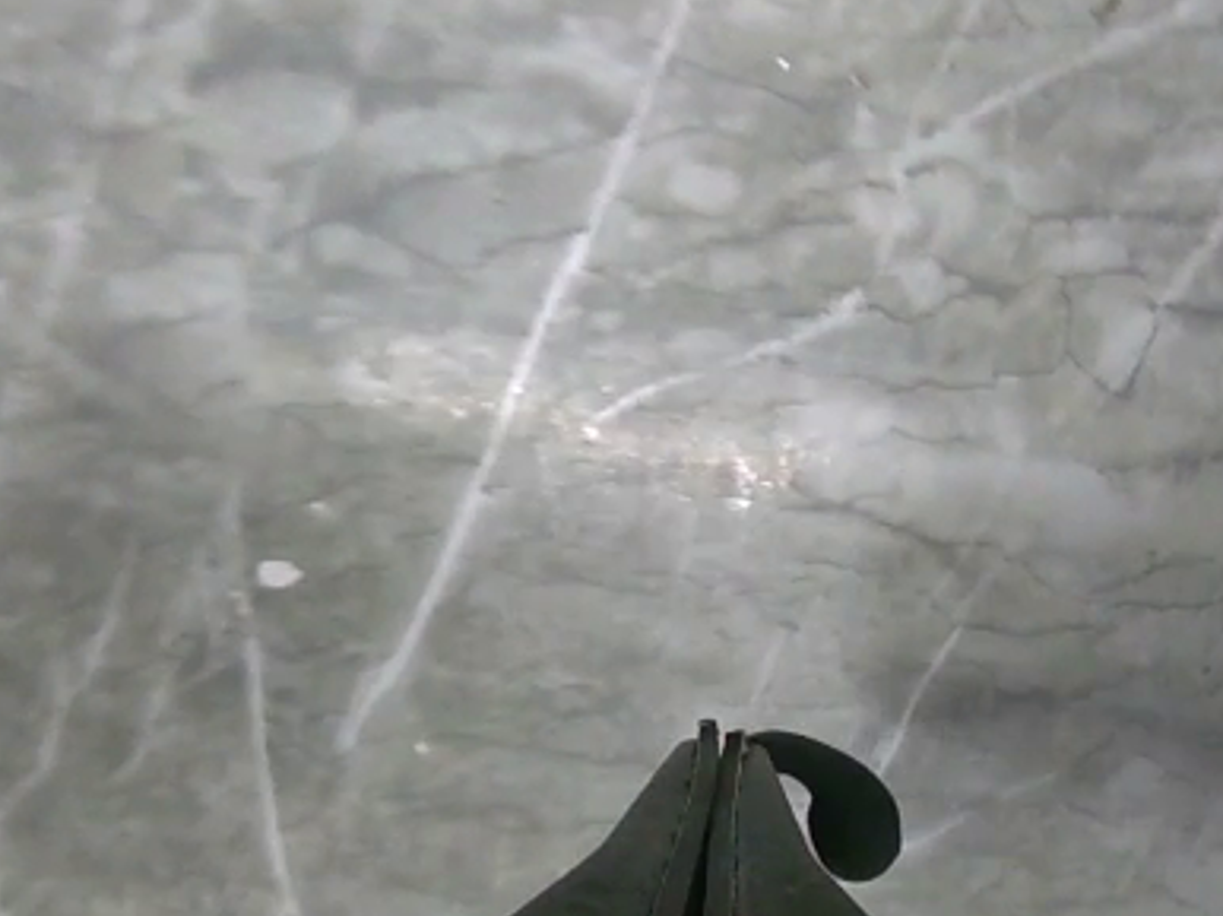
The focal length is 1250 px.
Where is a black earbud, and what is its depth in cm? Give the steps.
Location: (834, 806)
Opposite edges: (802, 737), (883, 873)
Apparent size = sqrt((883 - 802)^2 + (873 - 737)^2) = 158 px
True size: about 2.6 cm
Depth = focal length * true size / apparent size = 1250 * 2.6 / 158 = 20.6 cm
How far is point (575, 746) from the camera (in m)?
0.208
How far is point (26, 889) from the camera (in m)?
0.252
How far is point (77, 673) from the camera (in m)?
0.229
